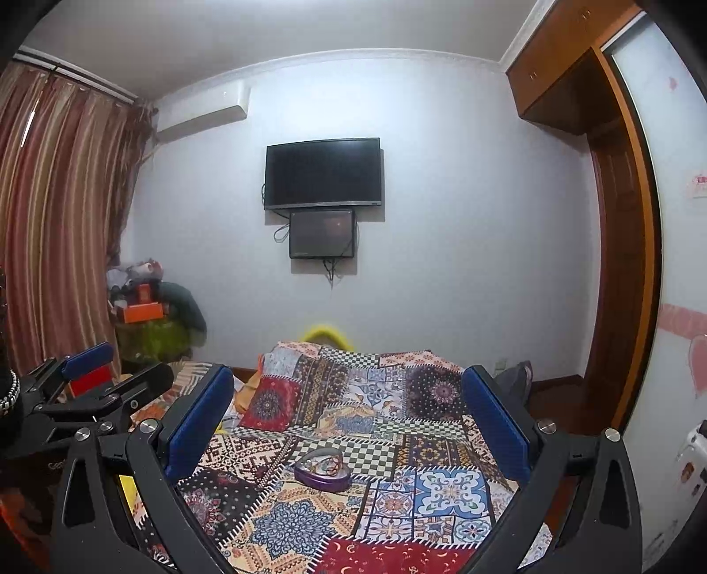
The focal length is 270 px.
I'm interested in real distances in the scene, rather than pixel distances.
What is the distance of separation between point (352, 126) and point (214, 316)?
163.1 cm

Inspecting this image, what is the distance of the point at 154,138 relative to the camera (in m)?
1.69

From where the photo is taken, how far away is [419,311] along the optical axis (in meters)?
1.67

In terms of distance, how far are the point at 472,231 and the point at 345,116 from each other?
1.11m

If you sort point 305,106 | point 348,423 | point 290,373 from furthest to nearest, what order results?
point 305,106 > point 290,373 > point 348,423

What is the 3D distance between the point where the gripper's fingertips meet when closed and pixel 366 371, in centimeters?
92.4

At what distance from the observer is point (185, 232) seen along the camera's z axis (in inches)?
69.35

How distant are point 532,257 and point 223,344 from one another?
7.462 feet

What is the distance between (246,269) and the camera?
5.741 ft

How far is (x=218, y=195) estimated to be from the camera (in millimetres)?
1702

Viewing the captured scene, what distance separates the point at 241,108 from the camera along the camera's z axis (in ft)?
4.96

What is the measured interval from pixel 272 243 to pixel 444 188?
1152 millimetres

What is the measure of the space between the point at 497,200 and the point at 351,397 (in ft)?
4.94

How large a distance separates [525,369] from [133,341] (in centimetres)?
257.5

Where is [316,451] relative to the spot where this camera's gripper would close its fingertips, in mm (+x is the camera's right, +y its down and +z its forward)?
(-58, 276, 340)

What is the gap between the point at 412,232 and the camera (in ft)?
5.26

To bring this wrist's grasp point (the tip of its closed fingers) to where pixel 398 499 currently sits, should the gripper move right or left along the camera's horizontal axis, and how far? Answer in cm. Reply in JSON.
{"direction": "right", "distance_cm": 9.0}

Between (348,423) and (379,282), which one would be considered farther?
(379,282)

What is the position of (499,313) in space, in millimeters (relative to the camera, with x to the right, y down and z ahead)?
(1027, 141, 1604)

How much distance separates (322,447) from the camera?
508mm

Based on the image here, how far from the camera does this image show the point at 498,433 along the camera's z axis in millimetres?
82

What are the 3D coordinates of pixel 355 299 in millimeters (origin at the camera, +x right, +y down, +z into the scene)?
(68, 44, 1699)

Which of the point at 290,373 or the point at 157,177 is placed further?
the point at 157,177

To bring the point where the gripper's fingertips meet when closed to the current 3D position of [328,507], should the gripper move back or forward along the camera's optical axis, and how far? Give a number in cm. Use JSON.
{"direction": "forward", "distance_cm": 21.2}

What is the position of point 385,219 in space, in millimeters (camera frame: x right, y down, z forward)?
(249, -440, 1610)

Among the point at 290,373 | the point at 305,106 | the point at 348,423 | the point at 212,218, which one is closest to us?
the point at 348,423

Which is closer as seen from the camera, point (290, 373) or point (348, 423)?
point (348, 423)
